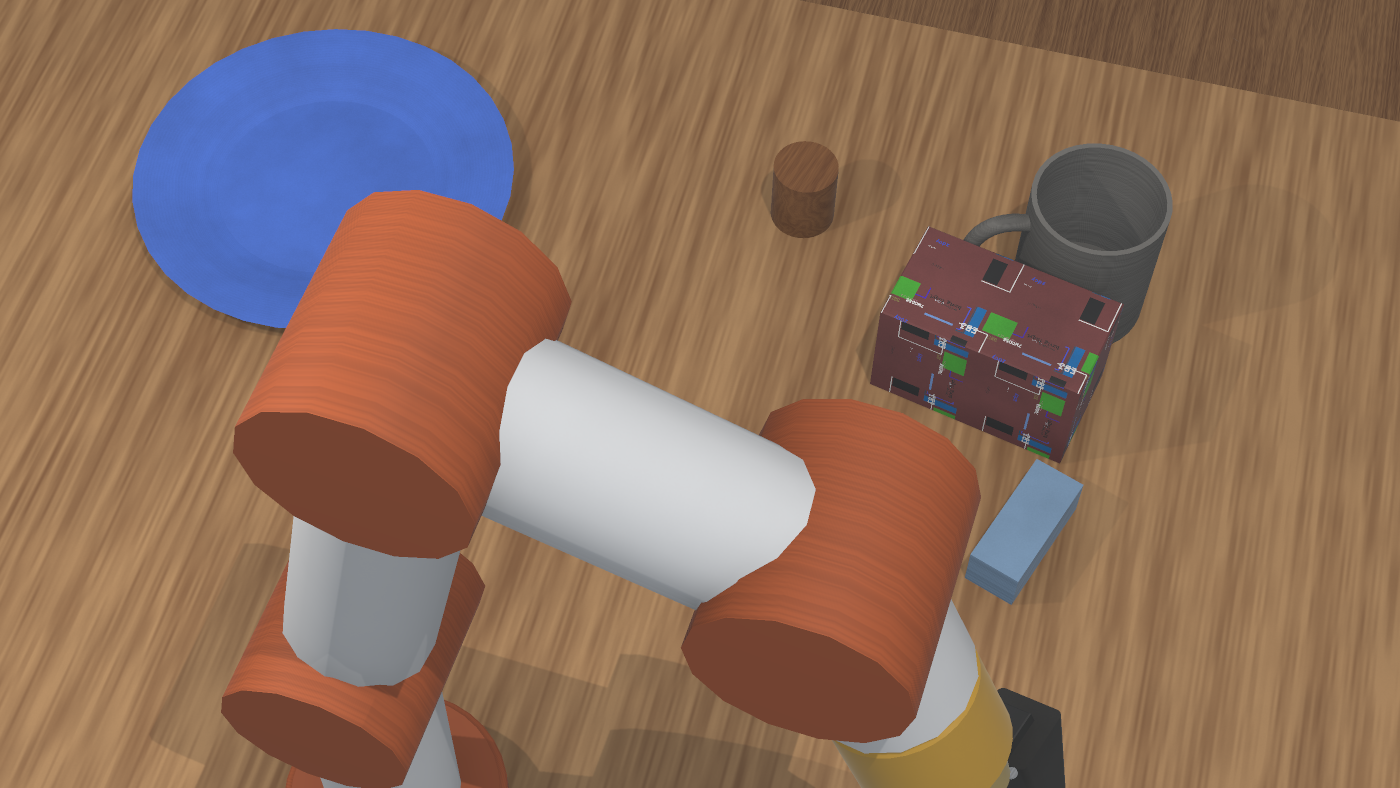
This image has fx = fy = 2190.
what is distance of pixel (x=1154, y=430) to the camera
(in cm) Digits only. 124
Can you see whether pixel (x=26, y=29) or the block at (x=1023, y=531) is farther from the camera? pixel (x=26, y=29)
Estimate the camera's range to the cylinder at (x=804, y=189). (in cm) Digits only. 127
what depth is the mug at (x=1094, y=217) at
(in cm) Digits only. 128
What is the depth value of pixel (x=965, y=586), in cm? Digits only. 118
